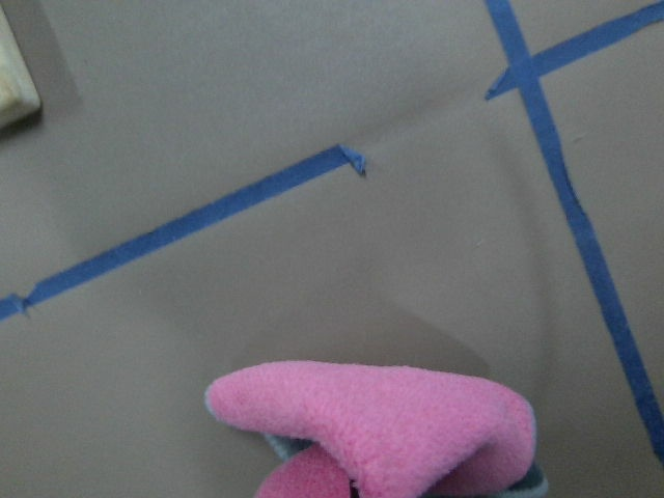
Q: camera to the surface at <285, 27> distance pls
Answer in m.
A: 0.239 m from the camera.
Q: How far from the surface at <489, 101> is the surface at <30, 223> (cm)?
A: They're about 24.8 cm apart.
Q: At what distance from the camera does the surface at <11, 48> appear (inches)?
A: Its depth is about 9.3 in.
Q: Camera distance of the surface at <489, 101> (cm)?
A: Somewhere near 23.5 cm.
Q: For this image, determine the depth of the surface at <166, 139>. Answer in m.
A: The surface at <166, 139> sits about 0.248 m away.
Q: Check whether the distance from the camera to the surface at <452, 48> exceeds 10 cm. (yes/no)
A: yes
